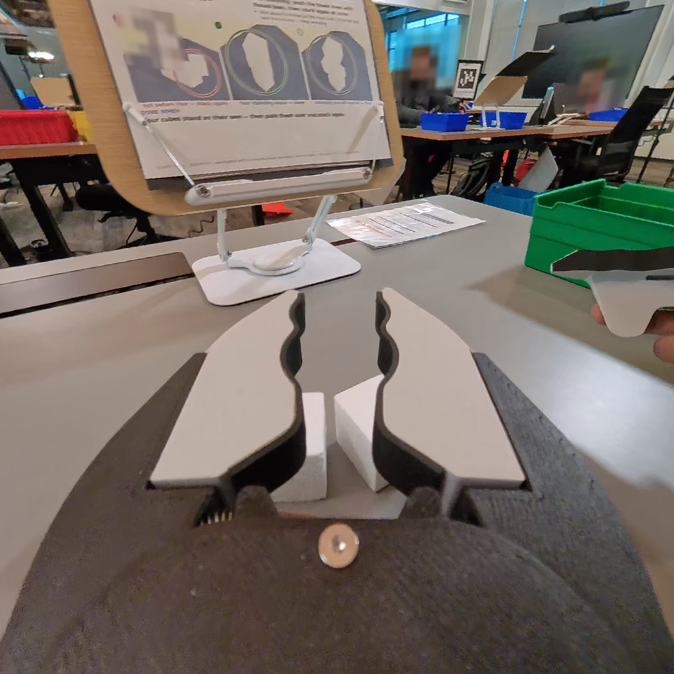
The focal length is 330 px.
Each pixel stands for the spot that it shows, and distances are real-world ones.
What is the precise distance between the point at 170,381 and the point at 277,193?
0.320 m

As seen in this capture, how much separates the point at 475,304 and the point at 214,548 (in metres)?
0.418

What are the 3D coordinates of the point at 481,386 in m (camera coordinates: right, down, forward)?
(0.036, 0.012, 0.083)

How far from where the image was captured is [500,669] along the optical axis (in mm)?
41

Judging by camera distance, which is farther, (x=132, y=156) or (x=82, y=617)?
(x=132, y=156)

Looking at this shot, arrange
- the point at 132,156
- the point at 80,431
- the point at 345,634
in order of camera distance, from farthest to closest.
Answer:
1. the point at 132,156
2. the point at 80,431
3. the point at 345,634

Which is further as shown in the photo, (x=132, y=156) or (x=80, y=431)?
(x=132, y=156)

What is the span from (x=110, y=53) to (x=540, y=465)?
42.8cm

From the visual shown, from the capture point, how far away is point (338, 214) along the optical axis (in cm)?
72.6

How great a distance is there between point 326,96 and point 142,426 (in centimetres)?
41.6

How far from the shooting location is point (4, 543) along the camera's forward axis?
20.4cm

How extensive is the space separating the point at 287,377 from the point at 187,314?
1.172 ft

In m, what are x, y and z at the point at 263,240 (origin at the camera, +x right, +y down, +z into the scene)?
(-0.133, -0.180, 0.601)

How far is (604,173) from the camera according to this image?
2.737 metres

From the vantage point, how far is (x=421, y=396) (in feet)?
0.264

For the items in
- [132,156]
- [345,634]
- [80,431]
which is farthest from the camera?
[132,156]

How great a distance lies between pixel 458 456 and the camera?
0.221ft

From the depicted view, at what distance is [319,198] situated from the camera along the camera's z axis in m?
3.558

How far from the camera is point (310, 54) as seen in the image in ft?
1.158

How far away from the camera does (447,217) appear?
27.59 inches

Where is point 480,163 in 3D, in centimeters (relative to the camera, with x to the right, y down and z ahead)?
(134.7, -164.0, 297.8)

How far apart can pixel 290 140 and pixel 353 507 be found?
358 millimetres

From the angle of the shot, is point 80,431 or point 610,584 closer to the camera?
point 610,584
